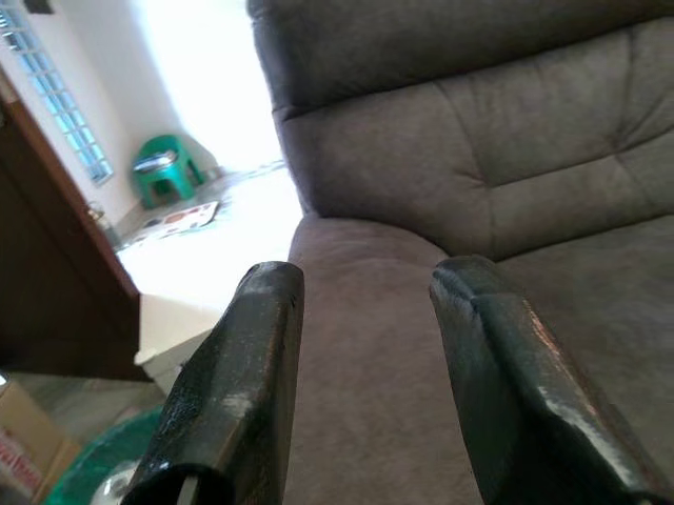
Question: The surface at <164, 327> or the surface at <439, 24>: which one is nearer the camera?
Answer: surface at <439, 24>

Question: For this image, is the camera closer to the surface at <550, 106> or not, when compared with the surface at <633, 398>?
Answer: No

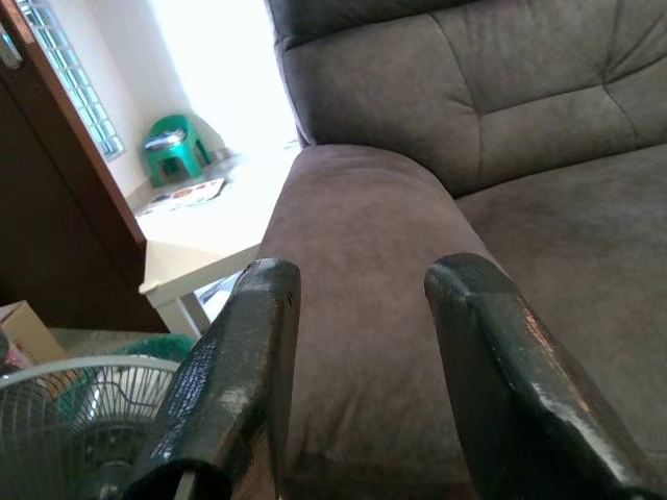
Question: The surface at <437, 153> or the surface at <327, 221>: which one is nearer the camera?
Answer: surface at <327, 221>

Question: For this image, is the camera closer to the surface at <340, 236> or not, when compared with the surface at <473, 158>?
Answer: Yes

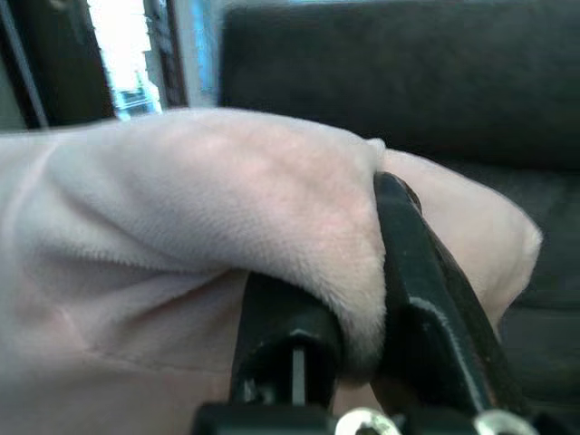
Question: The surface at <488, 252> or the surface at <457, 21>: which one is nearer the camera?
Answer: surface at <488, 252>

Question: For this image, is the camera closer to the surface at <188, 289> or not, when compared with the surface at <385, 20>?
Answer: Yes

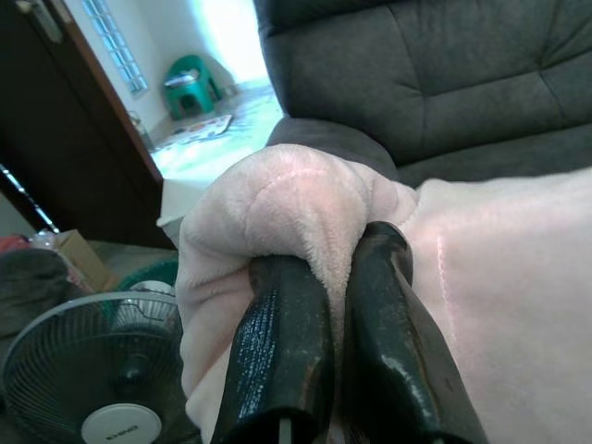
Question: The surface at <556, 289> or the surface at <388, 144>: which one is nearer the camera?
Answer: surface at <556, 289>

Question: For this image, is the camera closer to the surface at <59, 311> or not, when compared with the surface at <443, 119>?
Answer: Yes

